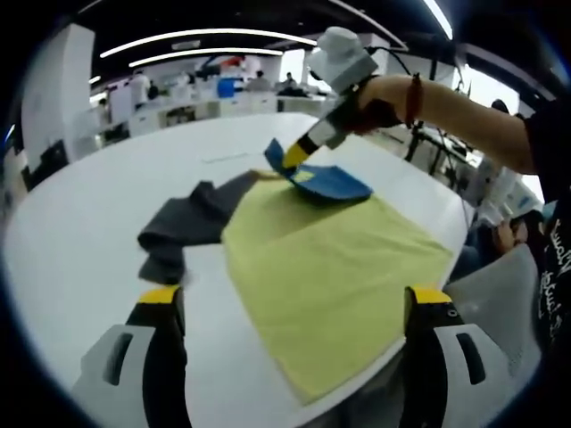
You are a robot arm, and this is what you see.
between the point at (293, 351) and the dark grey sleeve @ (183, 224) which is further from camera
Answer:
the dark grey sleeve @ (183, 224)
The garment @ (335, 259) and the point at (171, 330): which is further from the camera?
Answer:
the garment @ (335, 259)
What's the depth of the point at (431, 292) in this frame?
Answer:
about 3 in
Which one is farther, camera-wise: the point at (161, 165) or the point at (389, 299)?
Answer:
the point at (161, 165)
